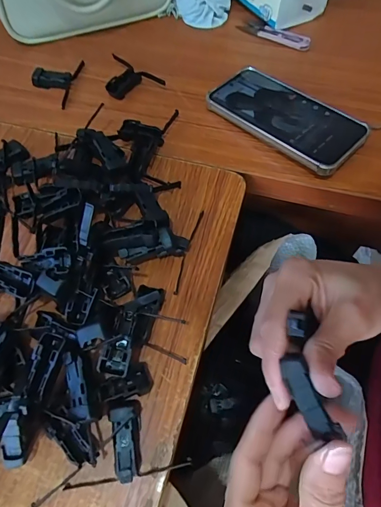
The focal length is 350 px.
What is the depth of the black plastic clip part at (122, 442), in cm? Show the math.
Edge pixels: (124, 401), (124, 484)
Actual size ≈ 5.8 cm
Size in pixels = 484 - 401 = 83 px
Depth = focal length * actual size / size in pixels = 350 * 5.8 / 83 = 24.5 cm
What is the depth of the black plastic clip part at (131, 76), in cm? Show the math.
Edge pixels: (112, 56), (165, 84)
Actual size ≈ 7.3 cm
Size in pixels = sqrt((165 - 112)^2 + (84 - 56)^2) = 60 px
Depth = focal length * actual size / size in pixels = 350 * 7.3 / 60 = 42.6 cm
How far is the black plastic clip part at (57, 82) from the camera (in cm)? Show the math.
Edge pixels: (83, 60), (61, 108)
Actual size ≈ 6.4 cm
Size in pixels = sqrt((83 - 61)^2 + (108 - 60)^2) = 53 px
Depth = focal length * actual size / size in pixels = 350 * 6.4 / 53 = 42.3 cm
